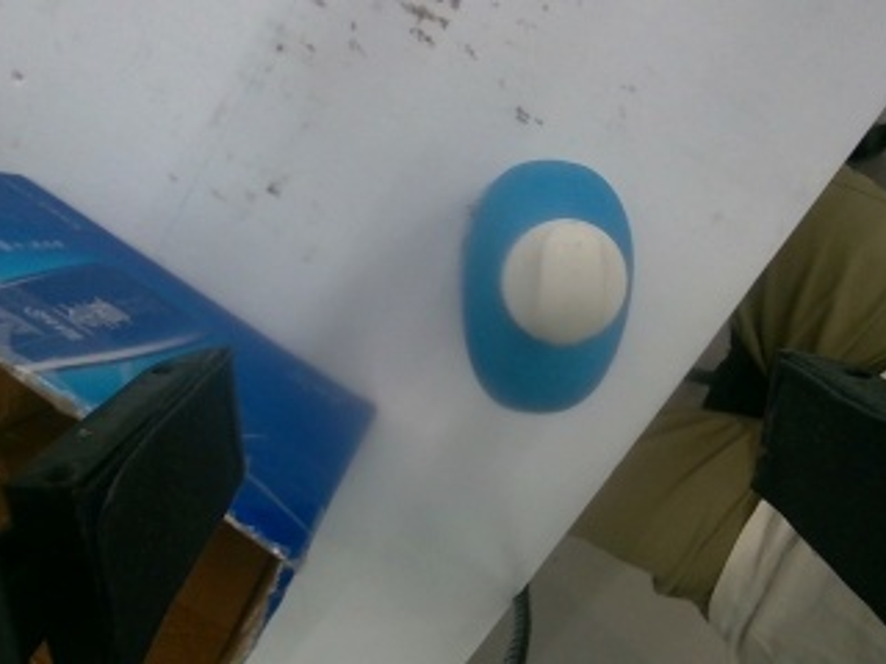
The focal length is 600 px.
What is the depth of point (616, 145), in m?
0.33
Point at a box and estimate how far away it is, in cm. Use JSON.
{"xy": [59, 325], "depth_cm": 22.4}
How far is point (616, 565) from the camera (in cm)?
109.4
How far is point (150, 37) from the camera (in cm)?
33.0
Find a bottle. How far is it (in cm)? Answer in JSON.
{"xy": [552, 302], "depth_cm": 15.3}
